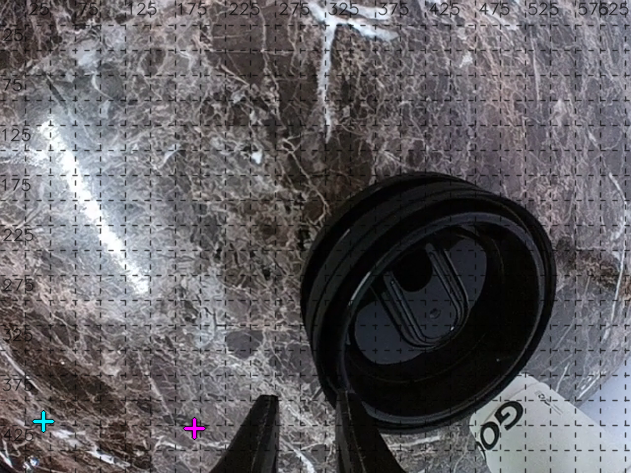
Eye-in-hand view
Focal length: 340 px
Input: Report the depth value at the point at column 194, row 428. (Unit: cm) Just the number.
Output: 15.4
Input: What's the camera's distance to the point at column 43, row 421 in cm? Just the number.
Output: 13.9
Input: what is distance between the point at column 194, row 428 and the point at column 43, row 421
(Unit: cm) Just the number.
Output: 10.0
